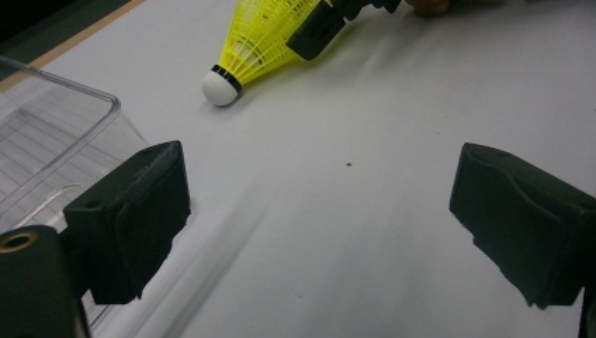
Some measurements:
* **greater camera distance (the shuttlecock seen at column 260, row 35, the point at column 149, row 37):** The point at column 149, row 37.
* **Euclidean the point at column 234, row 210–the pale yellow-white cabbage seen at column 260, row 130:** Pale yellow-white cabbage not found.
* **the point at column 478, row 75 camera distance:** 207 mm.
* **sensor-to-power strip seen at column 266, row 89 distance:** Power strip not found.
